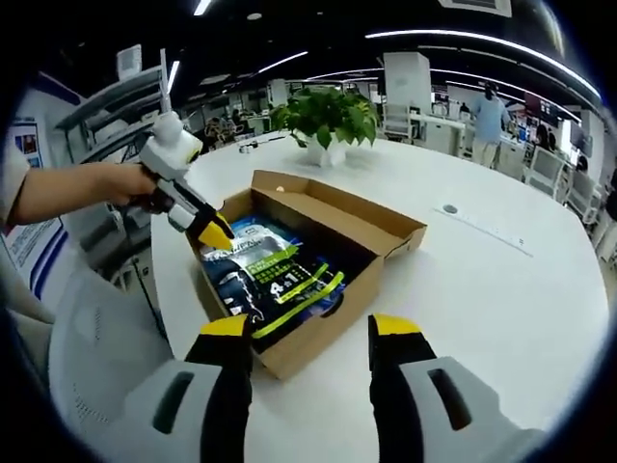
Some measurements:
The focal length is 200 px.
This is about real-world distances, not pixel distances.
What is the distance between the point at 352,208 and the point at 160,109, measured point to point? about 3710 millimeters
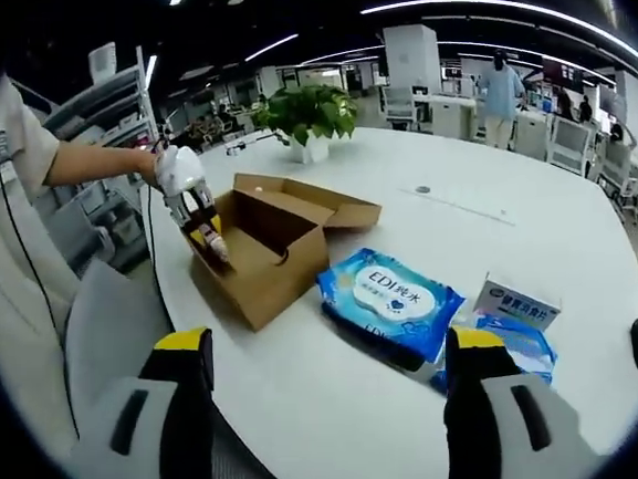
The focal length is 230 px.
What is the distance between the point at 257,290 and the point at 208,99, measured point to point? about 6523 millimeters
